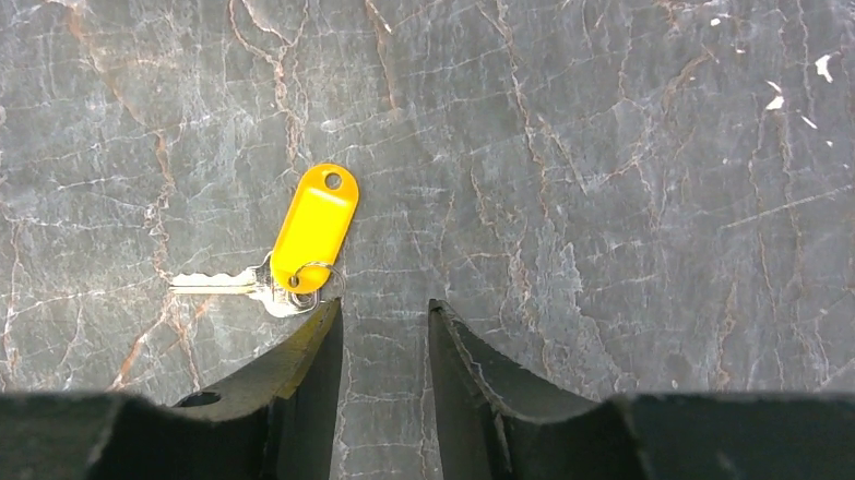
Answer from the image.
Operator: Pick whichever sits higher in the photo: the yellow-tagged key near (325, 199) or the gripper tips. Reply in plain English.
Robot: In the photo, the yellow-tagged key near (325, 199) appears higher than the gripper tips.
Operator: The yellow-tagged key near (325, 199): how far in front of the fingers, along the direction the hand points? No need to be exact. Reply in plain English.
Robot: Close to 4 cm.
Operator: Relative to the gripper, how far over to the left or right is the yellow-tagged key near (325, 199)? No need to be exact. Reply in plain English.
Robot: That's 2 cm left.
